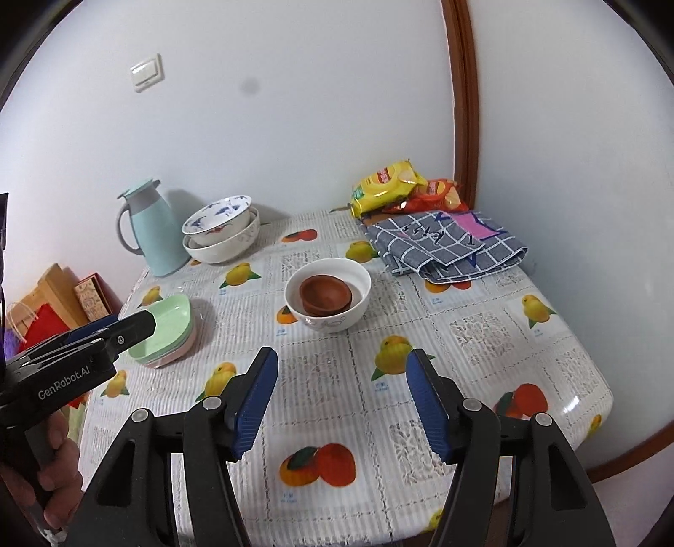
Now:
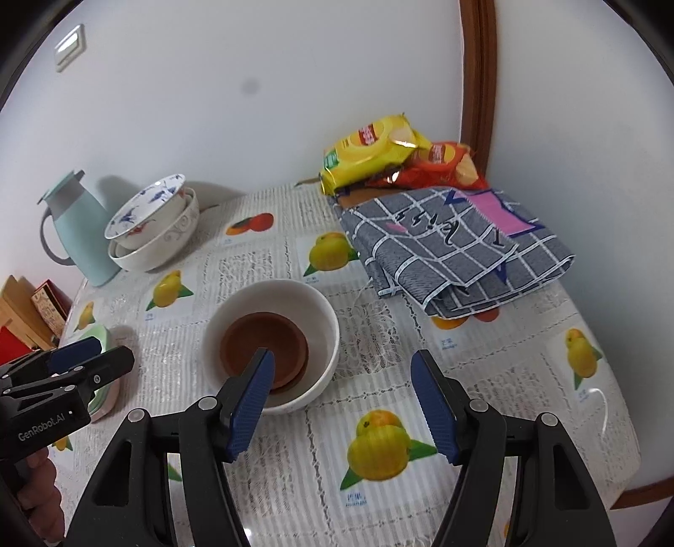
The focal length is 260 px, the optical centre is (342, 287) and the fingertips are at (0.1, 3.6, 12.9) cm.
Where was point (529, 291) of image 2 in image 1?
[493, 272]
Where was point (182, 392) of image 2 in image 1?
[255, 335]
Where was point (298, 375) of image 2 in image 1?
[345, 306]
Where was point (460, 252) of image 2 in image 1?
[443, 249]
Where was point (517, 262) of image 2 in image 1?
[484, 254]
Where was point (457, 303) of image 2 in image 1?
[441, 275]
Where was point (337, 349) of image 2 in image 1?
[367, 297]
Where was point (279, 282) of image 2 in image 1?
[332, 259]
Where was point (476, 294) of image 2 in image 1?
[454, 271]
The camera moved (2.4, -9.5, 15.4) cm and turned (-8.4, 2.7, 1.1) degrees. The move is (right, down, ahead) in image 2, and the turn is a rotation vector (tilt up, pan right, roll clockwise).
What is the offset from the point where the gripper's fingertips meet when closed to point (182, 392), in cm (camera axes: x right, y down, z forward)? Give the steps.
Same point in image 1: (255, 335)
Lens distortion: too large to triangulate
Depth by eye ~ 22.6 cm
Right of the camera ~ -17.3 cm
Down from the camera ~ 11.4 cm
Offset = (right, down, depth) - fingertips = (-17.3, 11.4, 22.6) - (0.1, 3.6, 12.9) = (-17.4, 7.8, 9.7) cm
Is that point where the fingertips would close? no
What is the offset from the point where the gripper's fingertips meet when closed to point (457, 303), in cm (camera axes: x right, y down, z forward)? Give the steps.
Same point in image 1: (441, 275)
Lens distortion: small
Corrected for the turn = (441, 275) rotated by (8.4, -2.7, -1.1) degrees = (428, 235)
Parallax in y = 235 - 303 = -68 px
Pixels from centre = 235 - 287 = -52 px
Depth = (focal length * move down - pixels from centre * move ahead) / parallax = (260 * (-9.5) - (-52) * 15.4) / (-68) = (-2470 - (-800.8)) / (-68) = -1669.2 / (-68) = 24.5 cm
Right of the camera ~ 11.7 cm
Down from the camera ~ 1.6 cm
Offset = (right, down, depth) - fingertips = (11.7, 1.6, 24.5) - (0.1, 3.6, 12.9) = (11.6, -2.0, 11.6) cm
Is that point where the fingertips would close? no
